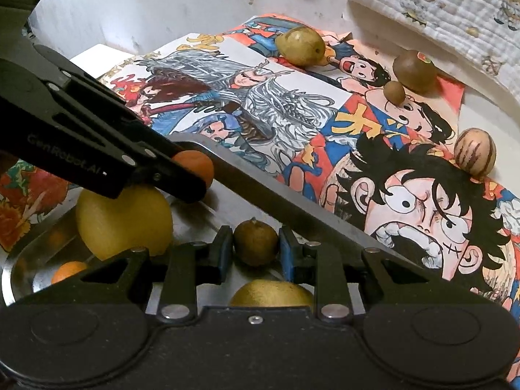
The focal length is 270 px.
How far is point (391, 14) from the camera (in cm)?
28.7
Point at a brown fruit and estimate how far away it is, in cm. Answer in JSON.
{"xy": [255, 242], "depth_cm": 13.6}
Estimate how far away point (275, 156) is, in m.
0.224
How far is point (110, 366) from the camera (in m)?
0.035
